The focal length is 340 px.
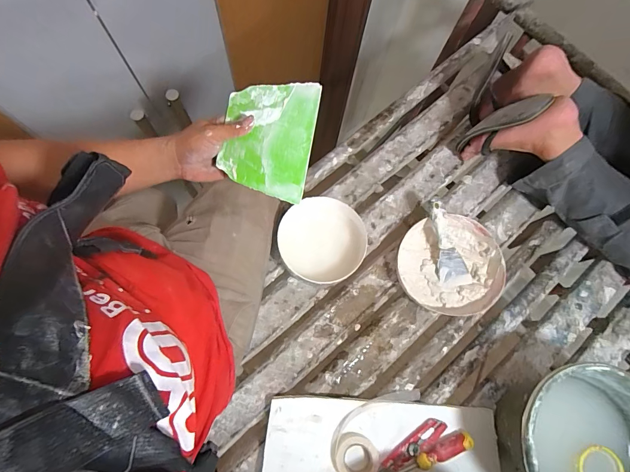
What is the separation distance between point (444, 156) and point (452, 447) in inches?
23.66

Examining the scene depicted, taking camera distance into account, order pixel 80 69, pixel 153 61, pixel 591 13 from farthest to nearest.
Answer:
pixel 591 13, pixel 153 61, pixel 80 69

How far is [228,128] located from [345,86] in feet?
3.34

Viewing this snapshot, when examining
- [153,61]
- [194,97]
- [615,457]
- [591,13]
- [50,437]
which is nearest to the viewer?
[50,437]

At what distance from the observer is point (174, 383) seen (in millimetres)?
256

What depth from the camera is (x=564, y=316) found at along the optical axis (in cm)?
70.4

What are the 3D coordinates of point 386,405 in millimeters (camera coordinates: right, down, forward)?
(133, 319, 629)

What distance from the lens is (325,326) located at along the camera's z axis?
0.69 metres

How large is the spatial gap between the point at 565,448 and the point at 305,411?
44.8 cm

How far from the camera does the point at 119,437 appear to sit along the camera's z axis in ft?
0.63

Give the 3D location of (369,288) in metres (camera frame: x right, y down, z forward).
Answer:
(0.114, 0.112, 0.712)

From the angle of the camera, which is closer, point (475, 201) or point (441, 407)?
point (441, 407)

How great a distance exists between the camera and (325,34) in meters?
1.21

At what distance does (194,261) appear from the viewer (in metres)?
0.54

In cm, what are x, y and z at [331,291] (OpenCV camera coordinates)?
(3.5, 11.9, 71.9)

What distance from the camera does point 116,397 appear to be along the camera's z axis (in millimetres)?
206

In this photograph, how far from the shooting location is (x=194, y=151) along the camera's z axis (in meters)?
0.44

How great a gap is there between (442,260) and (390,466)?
1.298 ft

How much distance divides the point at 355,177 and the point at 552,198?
0.40m

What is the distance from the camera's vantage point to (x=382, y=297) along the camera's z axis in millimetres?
716

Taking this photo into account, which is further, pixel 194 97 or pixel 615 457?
pixel 194 97

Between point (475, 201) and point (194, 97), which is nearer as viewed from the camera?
point (475, 201)

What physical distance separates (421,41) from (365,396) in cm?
155.6
